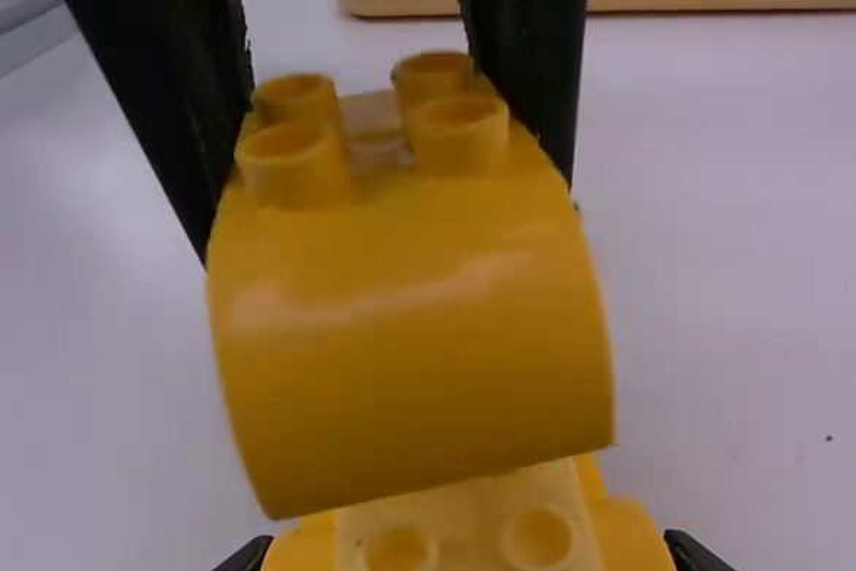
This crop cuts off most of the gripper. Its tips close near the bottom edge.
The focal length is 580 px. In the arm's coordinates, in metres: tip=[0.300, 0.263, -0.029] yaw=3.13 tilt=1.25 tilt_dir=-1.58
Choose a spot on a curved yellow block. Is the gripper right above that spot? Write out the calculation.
Curved yellow block: pixel (411, 323)
Spot straight below the gripper: (473, 567)
Error right in the image: about -0.004 m
Error up in the image: about -0.006 m, ignoring height (the point only appears above the landing spot because of the viewpoint)
Image right, in the arm's axes = (cos(yaw), sin(yaw)) = (cos(3.13), sin(3.13)) = (-1.000, 0.012)
Image up, in the arm's axes = (-sin(yaw), cos(yaw)) = (-0.012, -1.000)
Move = error right * image right + error up * image up = -0.004 * (-1.000, 0.012) + (-0.006) * (-0.012, -1.000) = (0.004, 0.006) m
Goal = tip + move = (0.300, 0.263) + (0.004, 0.006) = (0.304, 0.269) m
Length of the move = sqrt(0.004^2 + 0.006^2) = 0.007 m
Lined up (within 0.02 m)? 0.007 < 0.02, so yes
